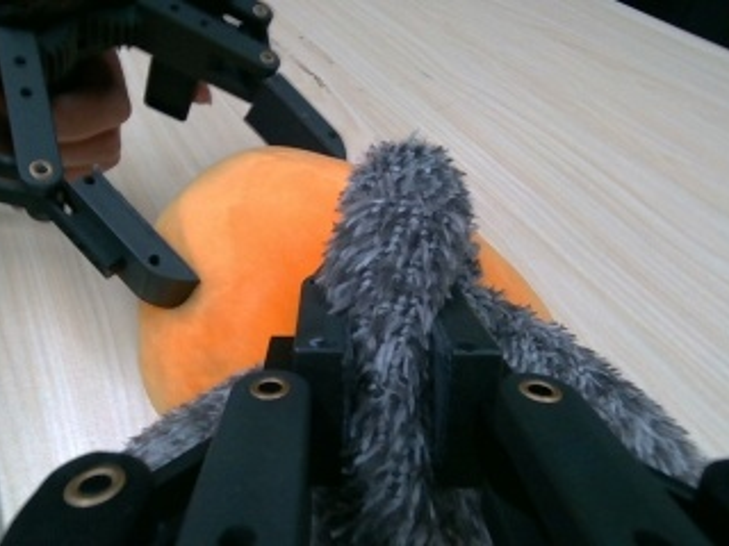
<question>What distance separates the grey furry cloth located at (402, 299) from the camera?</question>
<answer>The grey furry cloth located at (402, 299) sits about 8.1 cm away.</answer>
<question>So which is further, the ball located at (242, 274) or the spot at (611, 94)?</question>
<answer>The more distant is the spot at (611, 94).</answer>
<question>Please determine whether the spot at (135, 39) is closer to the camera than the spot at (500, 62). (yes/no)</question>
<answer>Yes</answer>
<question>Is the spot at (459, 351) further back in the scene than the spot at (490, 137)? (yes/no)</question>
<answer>No</answer>
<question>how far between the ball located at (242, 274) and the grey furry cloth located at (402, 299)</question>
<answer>4.3 cm</answer>
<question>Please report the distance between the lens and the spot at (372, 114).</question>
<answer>36.5 cm or so.</answer>
